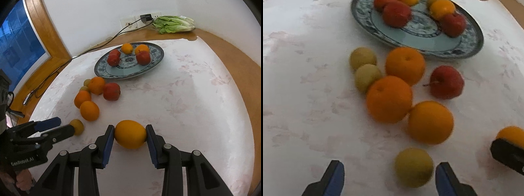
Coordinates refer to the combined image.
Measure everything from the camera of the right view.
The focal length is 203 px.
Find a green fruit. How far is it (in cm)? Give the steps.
Location: (414, 167)
Edge pixels: (413, 147), (413, 188)
Size in the image = 188 - 147 = 41 px
Real size ≈ 2.7 cm
Distance from the camera = focal length * real size / size in the image = 203 * 2.7 / 41 = 13.4 cm
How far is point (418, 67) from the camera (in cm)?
16.4
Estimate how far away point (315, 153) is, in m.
0.137
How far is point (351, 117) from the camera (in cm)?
15.9
